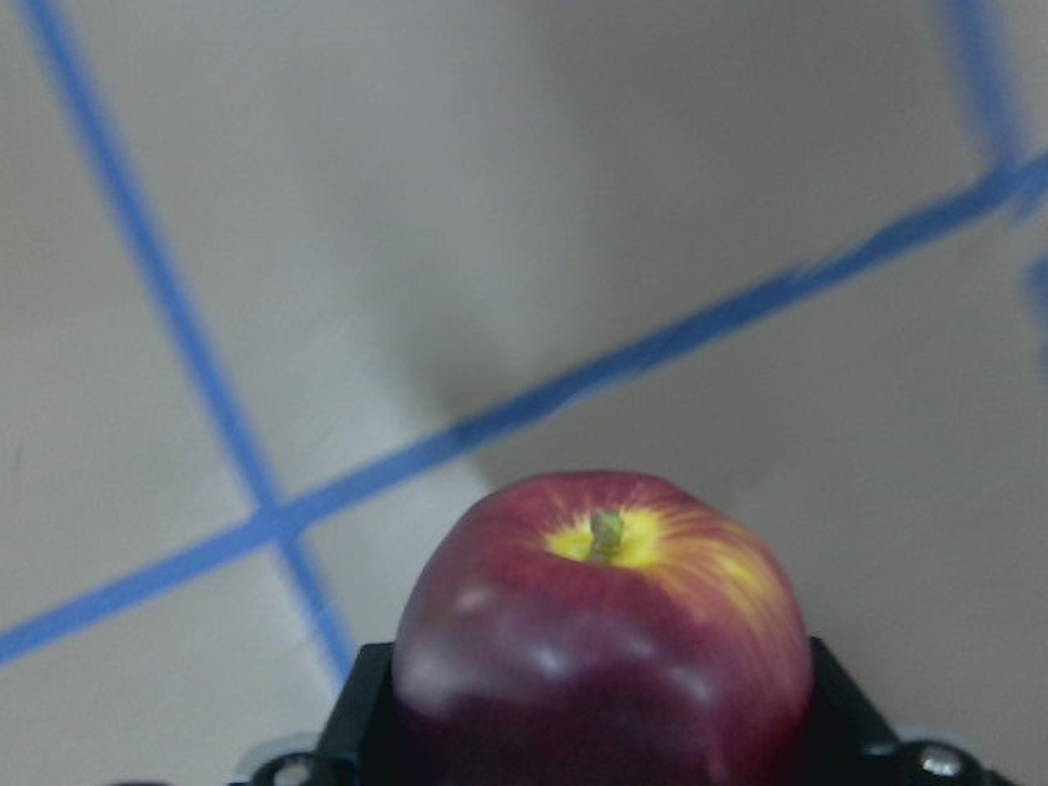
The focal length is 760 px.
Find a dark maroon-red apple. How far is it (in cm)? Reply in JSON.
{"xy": [605, 641], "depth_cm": 14.3}
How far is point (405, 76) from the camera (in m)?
0.221
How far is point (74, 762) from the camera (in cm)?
26.0
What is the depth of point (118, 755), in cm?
25.9
